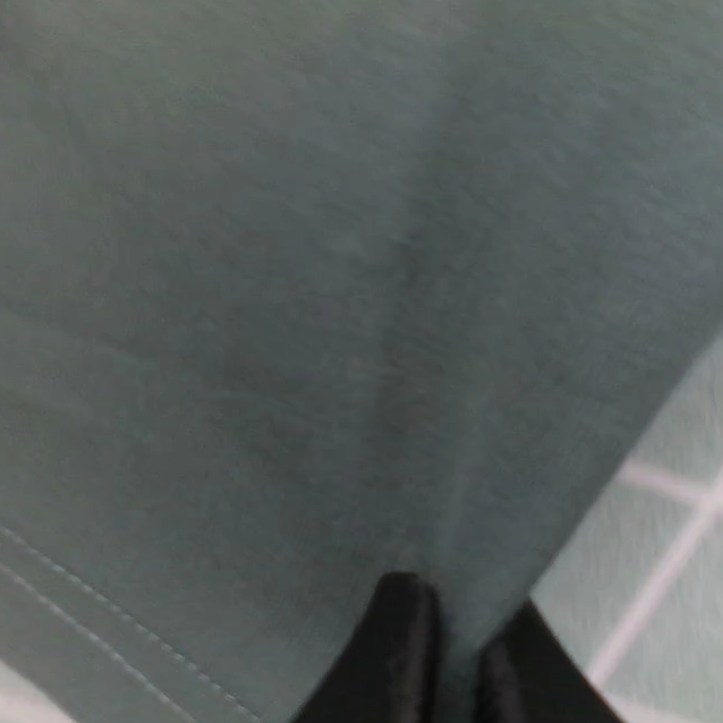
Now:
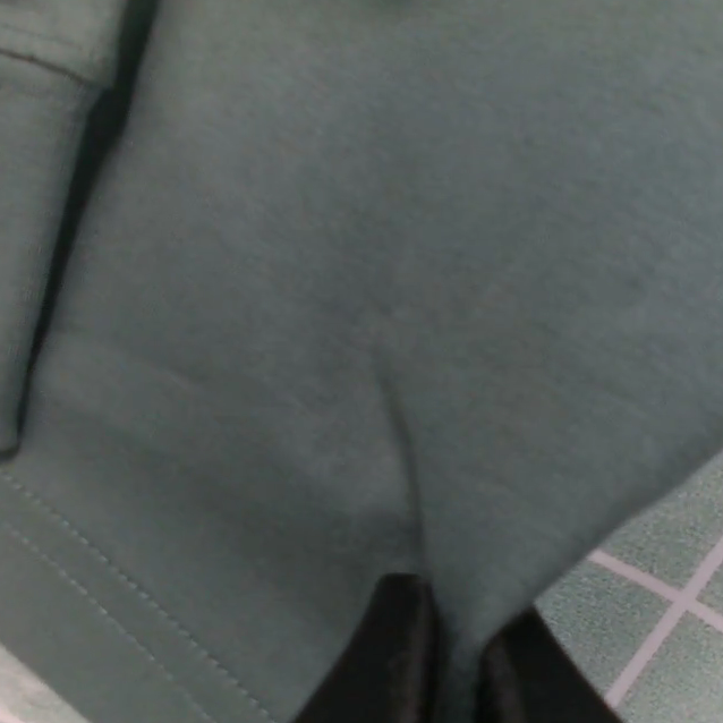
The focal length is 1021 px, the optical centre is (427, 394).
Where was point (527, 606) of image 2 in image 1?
on the gripper
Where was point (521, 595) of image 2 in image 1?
on the gripper
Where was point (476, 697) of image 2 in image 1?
on the gripper
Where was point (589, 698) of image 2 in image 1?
on the gripper
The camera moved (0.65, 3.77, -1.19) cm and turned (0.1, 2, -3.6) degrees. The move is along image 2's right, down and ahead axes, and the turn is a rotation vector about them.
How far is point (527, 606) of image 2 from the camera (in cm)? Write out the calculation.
In image 1: it moves with the camera, so can't triangulate
Depth by eye ~ 10.5 cm
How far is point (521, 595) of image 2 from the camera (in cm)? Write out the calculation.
In image 1: it moves with the camera, so can't triangulate
Depth by eye ~ 10.7 cm
